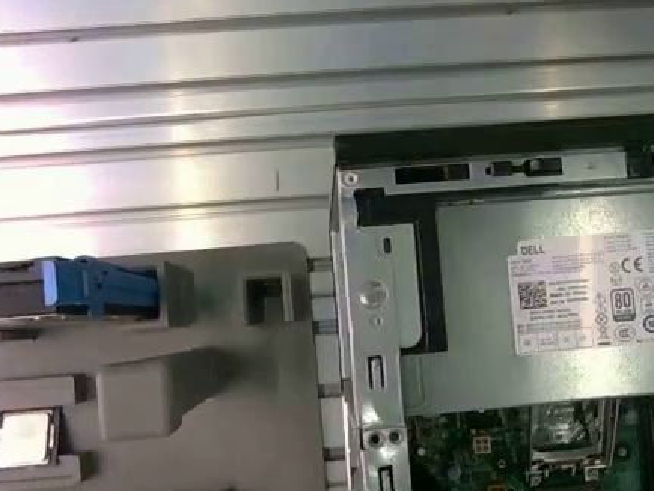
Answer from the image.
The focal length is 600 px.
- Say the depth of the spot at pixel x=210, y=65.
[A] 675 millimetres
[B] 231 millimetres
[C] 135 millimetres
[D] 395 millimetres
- D
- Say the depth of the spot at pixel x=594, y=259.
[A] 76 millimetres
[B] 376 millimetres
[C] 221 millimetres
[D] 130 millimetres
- C
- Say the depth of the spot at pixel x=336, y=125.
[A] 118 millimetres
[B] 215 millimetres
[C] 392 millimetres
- C
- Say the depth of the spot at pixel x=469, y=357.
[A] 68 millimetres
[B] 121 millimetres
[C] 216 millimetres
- C
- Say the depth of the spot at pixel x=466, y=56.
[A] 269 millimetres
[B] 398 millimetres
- B
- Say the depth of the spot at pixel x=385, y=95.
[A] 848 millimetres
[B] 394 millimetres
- B
